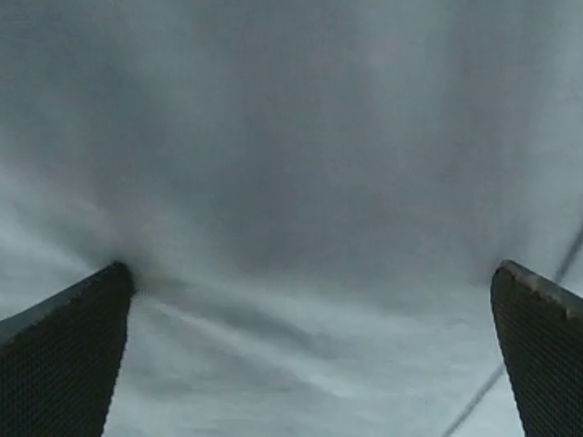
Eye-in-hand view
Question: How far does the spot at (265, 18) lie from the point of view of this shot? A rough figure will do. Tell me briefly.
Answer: The distance from the camera to the spot at (265, 18) is 0.12 m.

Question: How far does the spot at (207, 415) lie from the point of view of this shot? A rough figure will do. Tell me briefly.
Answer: The distance from the camera to the spot at (207, 415) is 0.18 m.

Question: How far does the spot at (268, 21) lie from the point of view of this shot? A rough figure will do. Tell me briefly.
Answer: The distance from the camera to the spot at (268, 21) is 0.12 m.

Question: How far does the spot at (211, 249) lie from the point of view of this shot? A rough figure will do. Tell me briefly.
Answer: The distance from the camera to the spot at (211, 249) is 0.15 m.

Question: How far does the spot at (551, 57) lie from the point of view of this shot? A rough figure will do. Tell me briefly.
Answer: The distance from the camera to the spot at (551, 57) is 0.13 m.

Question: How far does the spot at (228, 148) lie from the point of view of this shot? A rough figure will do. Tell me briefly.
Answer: The distance from the camera to the spot at (228, 148) is 0.13 m.

